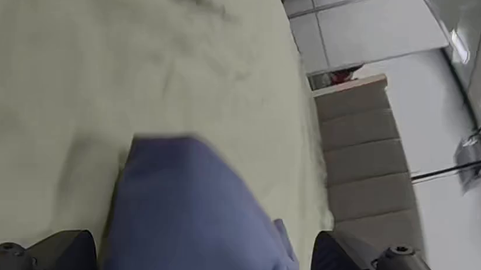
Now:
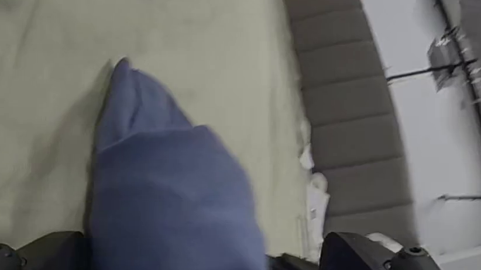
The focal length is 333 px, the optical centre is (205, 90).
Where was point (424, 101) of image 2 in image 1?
[450, 203]
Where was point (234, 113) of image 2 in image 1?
[272, 184]
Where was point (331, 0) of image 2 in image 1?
[359, 101]
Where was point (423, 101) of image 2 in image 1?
[449, 203]
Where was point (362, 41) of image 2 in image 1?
[387, 140]
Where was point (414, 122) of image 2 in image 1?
[439, 224]
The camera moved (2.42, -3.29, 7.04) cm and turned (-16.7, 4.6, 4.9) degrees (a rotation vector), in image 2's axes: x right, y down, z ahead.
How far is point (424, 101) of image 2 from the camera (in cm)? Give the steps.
Match in image 1: (450, 203)
Lens distortion: too large to triangulate
Estimated depth ~ 622.3 cm
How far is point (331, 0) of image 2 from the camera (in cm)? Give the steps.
Match in image 1: (359, 101)
Lens distortion: too large to triangulate
Estimated depth ~ 133.0 cm
